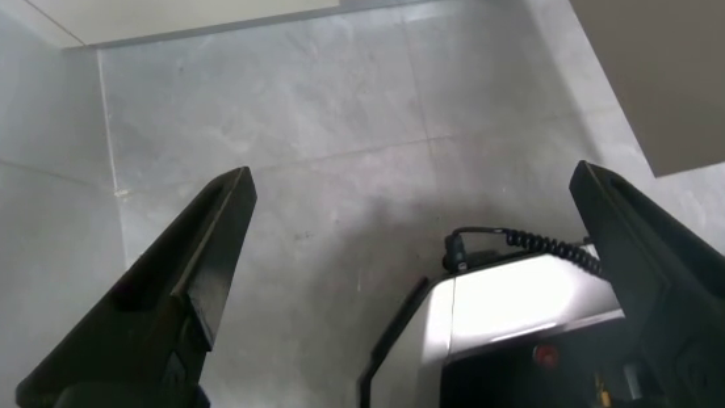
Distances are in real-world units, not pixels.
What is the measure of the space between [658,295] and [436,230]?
0.681 meters

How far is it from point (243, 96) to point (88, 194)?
291 mm

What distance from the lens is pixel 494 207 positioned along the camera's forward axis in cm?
77.8

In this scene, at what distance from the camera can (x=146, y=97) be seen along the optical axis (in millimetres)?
760

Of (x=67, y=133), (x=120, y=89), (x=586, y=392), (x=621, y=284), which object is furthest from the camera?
(x=120, y=89)

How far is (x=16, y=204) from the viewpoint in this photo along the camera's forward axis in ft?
1.749

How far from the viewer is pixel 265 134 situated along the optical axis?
77.0cm

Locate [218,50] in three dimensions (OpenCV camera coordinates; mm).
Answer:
(-255, -273, 768)

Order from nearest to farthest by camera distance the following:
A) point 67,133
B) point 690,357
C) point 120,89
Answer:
point 690,357, point 67,133, point 120,89

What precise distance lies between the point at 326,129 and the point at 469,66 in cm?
29.6

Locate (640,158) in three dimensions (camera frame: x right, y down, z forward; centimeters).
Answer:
(53.8, -8.9, 80.2)

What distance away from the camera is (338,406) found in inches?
28.56

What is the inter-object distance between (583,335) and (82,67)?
2.774ft

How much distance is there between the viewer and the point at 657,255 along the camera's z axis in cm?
9.4

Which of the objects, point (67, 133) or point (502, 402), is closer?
point (502, 402)

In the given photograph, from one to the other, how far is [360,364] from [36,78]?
2.104 feet

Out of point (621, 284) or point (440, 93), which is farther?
point (440, 93)

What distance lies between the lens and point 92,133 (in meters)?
0.716

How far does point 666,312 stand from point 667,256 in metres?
0.013

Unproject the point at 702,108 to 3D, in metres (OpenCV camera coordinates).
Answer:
(0.471, -0.133, 0.567)

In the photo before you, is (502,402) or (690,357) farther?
(502,402)

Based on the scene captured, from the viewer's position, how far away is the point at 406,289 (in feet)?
2.465

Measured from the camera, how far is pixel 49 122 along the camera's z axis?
2.019 ft
